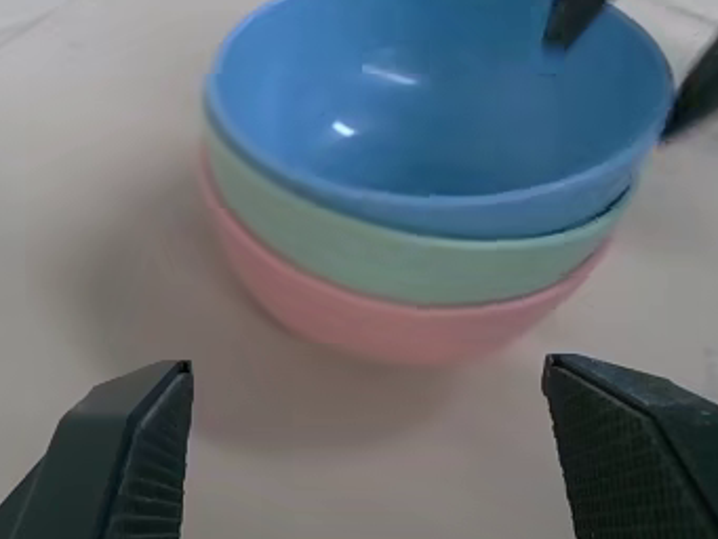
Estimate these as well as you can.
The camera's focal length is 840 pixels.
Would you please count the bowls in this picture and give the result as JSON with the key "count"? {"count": 3}
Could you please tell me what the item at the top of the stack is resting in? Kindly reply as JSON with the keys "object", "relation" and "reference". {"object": "blue bowl", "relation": "in", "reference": "green bowl"}
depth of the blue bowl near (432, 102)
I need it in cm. About 30.7cm.
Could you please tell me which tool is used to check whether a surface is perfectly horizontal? A spirit level
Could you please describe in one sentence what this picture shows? A stack of nested blue, light green and pink bowls sits on a pale surface, with dark gripper fingers visible at the edges of the view.
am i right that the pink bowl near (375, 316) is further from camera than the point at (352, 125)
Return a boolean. False
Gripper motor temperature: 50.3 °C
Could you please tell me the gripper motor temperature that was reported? 50.3 °C
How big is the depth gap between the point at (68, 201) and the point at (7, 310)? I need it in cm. About 4.1cm.
